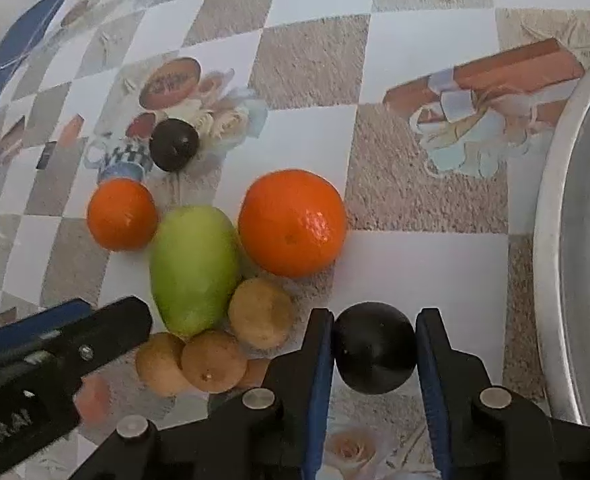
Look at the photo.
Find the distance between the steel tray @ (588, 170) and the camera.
I'd estimate 11.0 cm.
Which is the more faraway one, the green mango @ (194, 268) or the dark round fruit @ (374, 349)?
The green mango is further.
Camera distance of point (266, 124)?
Somewhere near 19.8 cm.
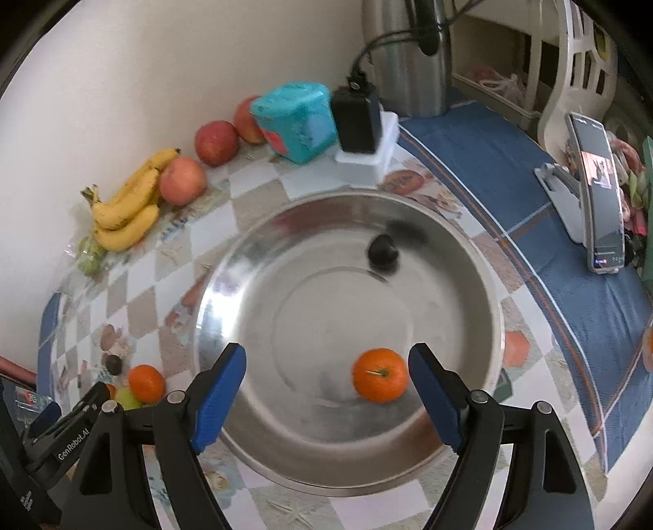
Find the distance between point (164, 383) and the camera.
I'd estimate 20.3 cm.
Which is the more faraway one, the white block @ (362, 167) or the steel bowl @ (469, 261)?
The white block is further.
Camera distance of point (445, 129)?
Somewhere near 26.4 cm.
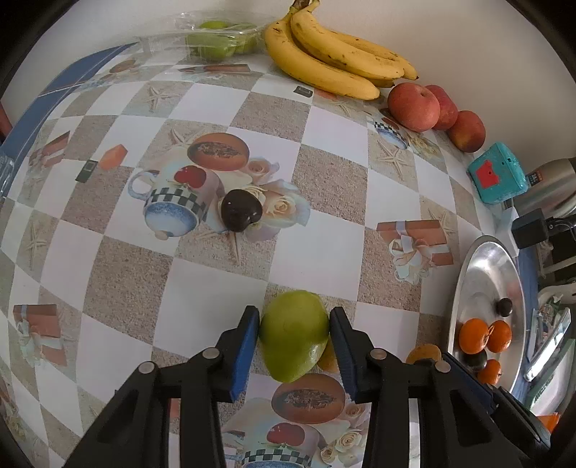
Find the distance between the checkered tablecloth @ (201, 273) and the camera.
I'd estimate 13.4 cm.
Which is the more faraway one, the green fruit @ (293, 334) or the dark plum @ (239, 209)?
The dark plum is further.
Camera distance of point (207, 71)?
Somewhere near 18.5 cm.
